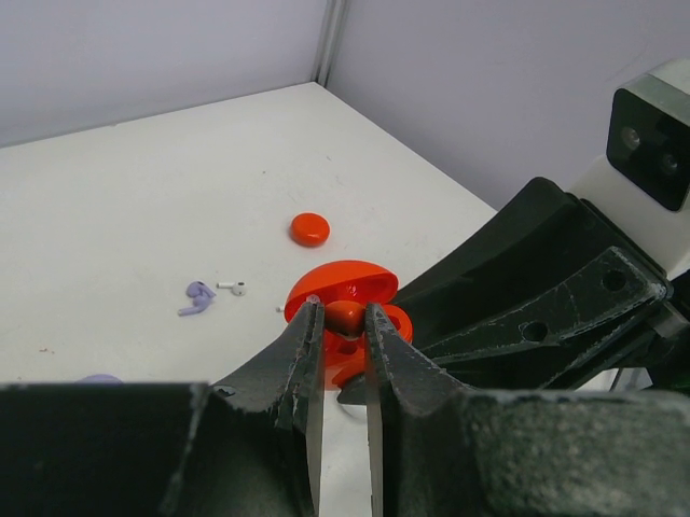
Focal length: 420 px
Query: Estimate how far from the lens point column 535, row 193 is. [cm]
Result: 18.4 cm
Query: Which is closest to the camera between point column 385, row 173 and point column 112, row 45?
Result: Point column 112, row 45
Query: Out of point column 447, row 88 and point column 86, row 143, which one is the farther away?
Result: Point column 447, row 88
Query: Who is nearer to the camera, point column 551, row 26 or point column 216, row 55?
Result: Point column 551, row 26
